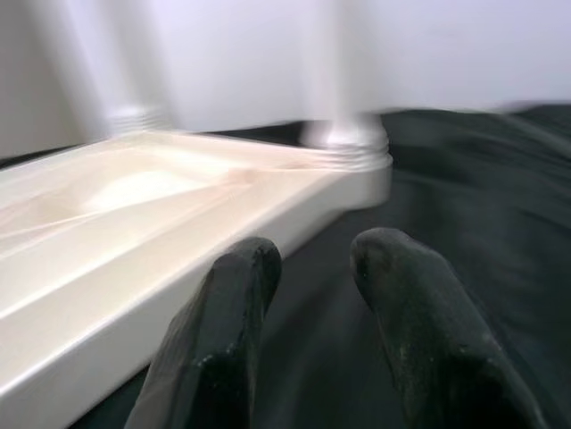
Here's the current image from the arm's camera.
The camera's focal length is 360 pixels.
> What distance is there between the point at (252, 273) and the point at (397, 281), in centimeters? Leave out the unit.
2.9
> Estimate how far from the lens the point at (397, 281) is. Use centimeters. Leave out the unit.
7.2
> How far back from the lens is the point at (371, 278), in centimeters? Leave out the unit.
8.3
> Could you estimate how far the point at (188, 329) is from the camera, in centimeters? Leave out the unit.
6.2
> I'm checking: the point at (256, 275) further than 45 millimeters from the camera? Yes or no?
yes
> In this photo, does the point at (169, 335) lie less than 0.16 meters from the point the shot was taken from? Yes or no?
yes
